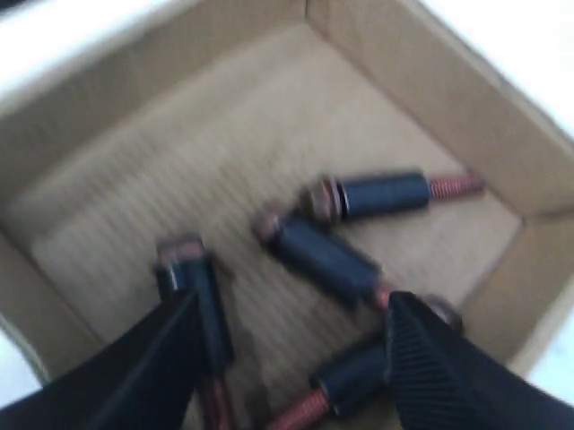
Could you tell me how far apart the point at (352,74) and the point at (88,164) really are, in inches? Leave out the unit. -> 4.7
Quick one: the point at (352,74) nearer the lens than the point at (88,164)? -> No.
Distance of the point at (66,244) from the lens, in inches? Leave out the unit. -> 6.1
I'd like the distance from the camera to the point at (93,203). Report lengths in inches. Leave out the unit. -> 6.3
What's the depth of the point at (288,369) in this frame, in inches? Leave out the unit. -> 6.0
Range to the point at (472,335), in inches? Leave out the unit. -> 6.3
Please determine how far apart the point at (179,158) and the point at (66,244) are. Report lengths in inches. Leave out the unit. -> 2.0
